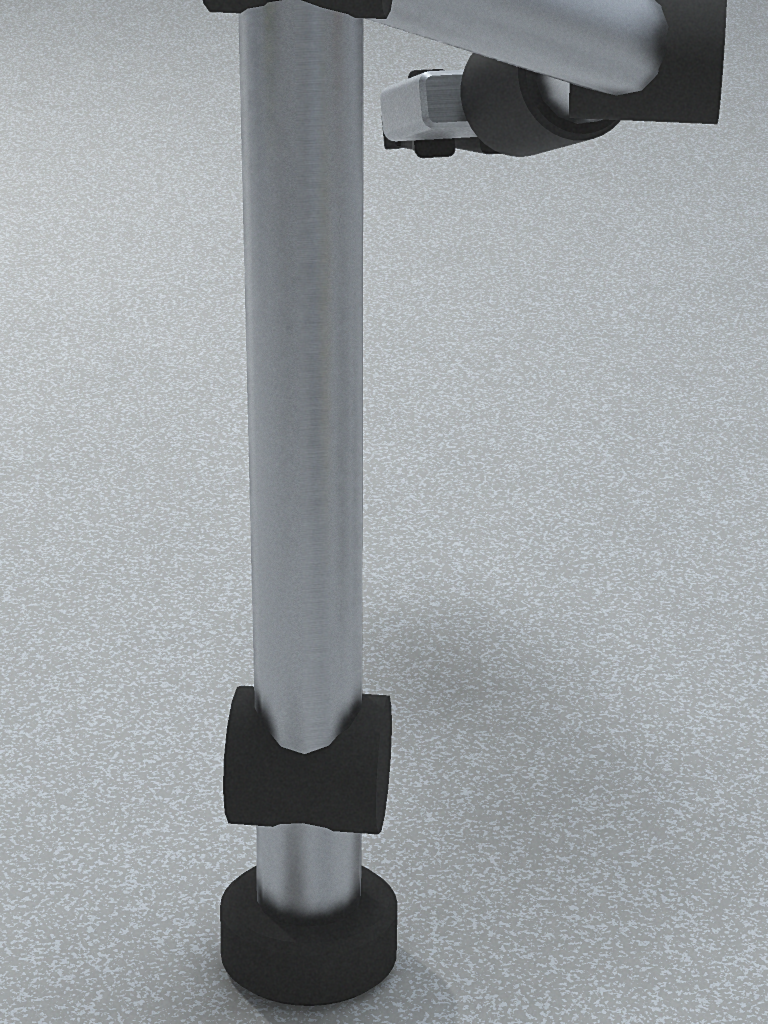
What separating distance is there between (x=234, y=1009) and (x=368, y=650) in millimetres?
375

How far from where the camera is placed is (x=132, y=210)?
230.4cm

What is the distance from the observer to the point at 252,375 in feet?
3.33

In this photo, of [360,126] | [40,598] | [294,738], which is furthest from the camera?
[40,598]

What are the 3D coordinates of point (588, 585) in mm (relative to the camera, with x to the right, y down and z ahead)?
(132, 47, 1552)

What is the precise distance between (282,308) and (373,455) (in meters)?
0.77

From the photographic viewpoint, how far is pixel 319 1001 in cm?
112.2

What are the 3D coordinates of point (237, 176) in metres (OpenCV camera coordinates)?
(-0.147, -0.337, 2.417)

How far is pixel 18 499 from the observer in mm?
1666

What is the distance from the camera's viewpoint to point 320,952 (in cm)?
111.2

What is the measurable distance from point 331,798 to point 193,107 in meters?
1.69

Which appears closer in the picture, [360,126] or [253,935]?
[360,126]

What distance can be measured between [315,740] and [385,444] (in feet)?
2.30

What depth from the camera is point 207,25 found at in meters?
3.05

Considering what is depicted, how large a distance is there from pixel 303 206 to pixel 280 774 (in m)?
0.27

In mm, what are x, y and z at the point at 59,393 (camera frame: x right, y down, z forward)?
(-250, -91, 1854)

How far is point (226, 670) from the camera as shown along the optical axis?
4.714 ft

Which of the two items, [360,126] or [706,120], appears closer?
[360,126]

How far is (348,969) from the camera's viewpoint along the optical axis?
1.12 metres

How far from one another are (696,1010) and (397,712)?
12.60 inches

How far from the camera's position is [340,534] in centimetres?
104.0

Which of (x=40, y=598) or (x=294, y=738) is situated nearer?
(x=294, y=738)

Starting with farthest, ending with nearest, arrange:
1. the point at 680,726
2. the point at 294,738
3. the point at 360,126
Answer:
the point at 680,726 > the point at 294,738 > the point at 360,126
